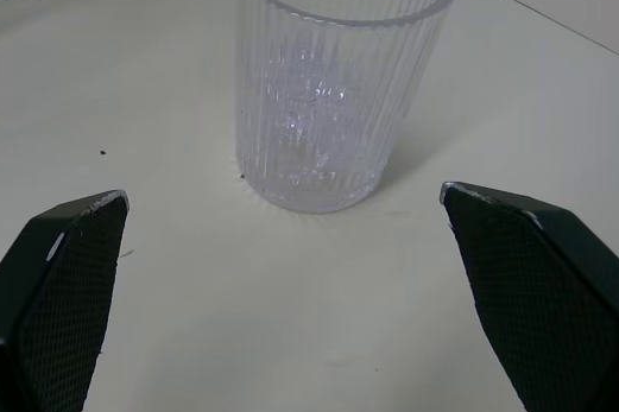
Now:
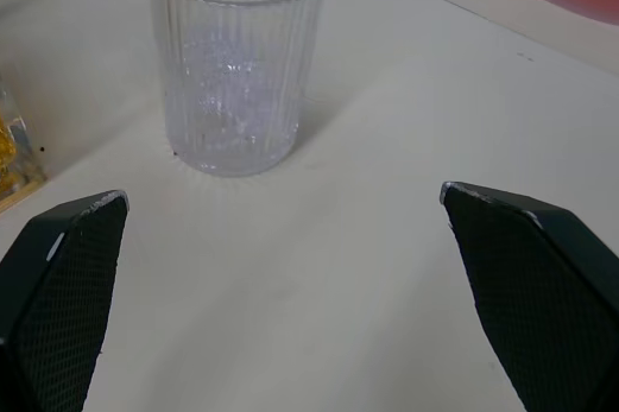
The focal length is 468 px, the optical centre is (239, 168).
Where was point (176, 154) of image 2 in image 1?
[243, 178]
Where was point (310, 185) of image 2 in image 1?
[391, 235]
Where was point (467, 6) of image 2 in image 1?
[608, 44]
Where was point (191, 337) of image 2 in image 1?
[229, 396]
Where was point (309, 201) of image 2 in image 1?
[387, 254]
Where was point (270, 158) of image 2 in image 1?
[348, 197]
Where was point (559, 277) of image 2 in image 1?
on the gripper
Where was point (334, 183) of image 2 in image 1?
[420, 237]
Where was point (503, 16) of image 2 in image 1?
out of view
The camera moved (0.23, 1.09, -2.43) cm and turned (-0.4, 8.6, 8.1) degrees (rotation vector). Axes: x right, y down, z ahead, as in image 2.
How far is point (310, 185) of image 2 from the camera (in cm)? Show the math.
Match in image 1: (391, 235)
Lens distortion: small
With the camera's turn undone = (391, 235) rotated by (0.4, -8.6, -8.1) degrees = (324, 213)
Disparity in y = 213 - 185 = 28 px
Pixels from centre = 213 - 168 = 45 px
Depth = (focal length × move down - pixels from centre × move ahead) / disparity = (468 × 1.09 - 45 × (-2.43)) / 28 = (510.12 - (-109.35)) / 28 = 619.47 / 28 = 22.1 cm
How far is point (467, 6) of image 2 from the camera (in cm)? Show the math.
Match in image 1: (608, 44)
Lens distortion: too large to triangulate
Depth by eye ≈ 32.3 cm
